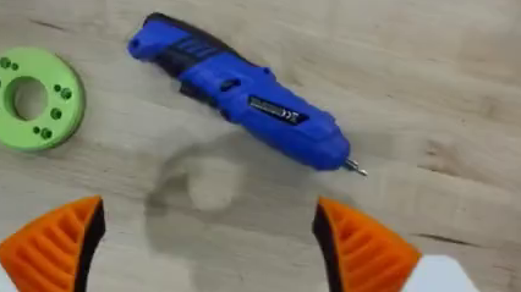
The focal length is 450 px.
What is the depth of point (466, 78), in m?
0.405
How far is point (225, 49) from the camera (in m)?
0.371
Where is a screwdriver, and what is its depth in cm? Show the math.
Pixel: (242, 89)
Edge pixels: (141, 29), (349, 156)
Apparent size = √((349 − 141)² + (156 − 29)²) = 244 px
True size ≈ 20.0 cm
Distance = focal length × true size / apparent size = 450 × 20.0 / 244 = 36.9 cm
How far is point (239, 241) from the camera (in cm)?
40.7
